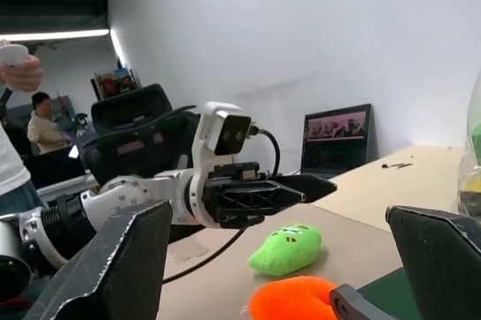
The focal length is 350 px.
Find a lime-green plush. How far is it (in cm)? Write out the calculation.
Pixel: (287, 247)
Opposite edges: (248, 264), (322, 237)
Apparent span = √((322 − 248)² + (264 − 237)²) = 79 px
True span ≈ 11.0 cm
Depth = focal length × true span / apparent span = 350 × 11.0 / 79 = 48.7 cm
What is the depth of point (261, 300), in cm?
36.0
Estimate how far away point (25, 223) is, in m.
0.321
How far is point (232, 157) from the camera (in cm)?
36.0
